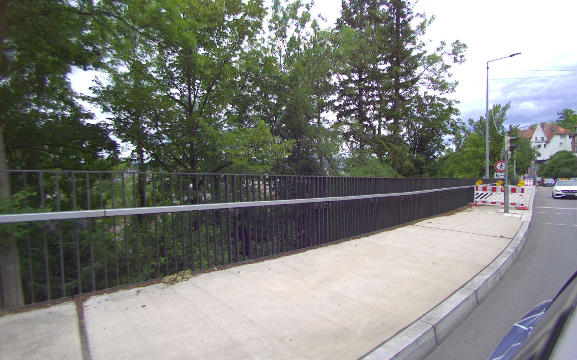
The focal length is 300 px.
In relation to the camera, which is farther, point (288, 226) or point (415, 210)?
point (288, 226)

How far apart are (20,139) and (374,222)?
11.9 metres

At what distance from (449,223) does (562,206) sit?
11.7 meters

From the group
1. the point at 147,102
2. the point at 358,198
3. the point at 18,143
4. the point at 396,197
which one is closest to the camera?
the point at 358,198

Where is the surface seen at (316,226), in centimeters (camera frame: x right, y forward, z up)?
(154, 1445, -234)

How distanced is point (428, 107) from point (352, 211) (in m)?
17.5

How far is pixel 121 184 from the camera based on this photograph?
1848cm

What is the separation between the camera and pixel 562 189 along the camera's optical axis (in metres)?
22.4

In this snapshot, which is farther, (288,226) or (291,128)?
(291,128)

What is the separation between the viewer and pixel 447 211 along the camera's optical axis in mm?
11765

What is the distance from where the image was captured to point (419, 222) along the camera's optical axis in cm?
870

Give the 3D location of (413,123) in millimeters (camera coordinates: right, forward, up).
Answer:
(7819, 18092, 3115)

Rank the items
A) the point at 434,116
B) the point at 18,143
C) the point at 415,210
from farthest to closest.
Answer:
1. the point at 434,116
2. the point at 18,143
3. the point at 415,210

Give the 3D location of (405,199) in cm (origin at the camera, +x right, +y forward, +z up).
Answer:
(342, 845, -61)

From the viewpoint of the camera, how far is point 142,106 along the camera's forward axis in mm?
7941

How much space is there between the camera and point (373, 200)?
23.5 feet

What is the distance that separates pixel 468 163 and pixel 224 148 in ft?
105

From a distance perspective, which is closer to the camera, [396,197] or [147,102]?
[147,102]

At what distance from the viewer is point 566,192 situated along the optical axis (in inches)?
878

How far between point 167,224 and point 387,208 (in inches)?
216

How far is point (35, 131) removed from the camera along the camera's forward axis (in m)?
9.32

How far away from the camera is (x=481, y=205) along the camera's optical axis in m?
14.9

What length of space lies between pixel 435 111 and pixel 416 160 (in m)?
3.96
